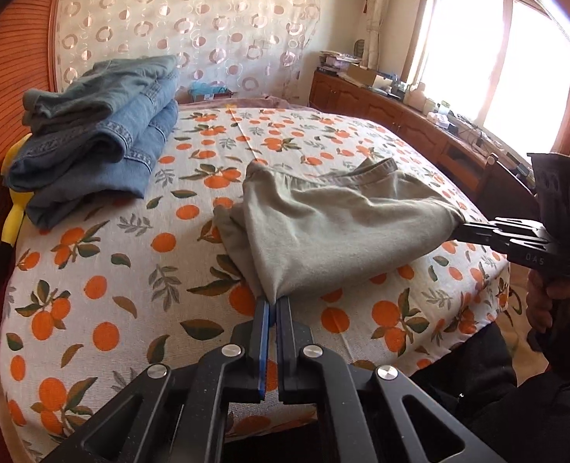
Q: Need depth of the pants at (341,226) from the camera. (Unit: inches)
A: 6.4 in
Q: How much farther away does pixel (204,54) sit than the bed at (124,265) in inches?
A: 53.9 in
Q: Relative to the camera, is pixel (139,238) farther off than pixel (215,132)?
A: no
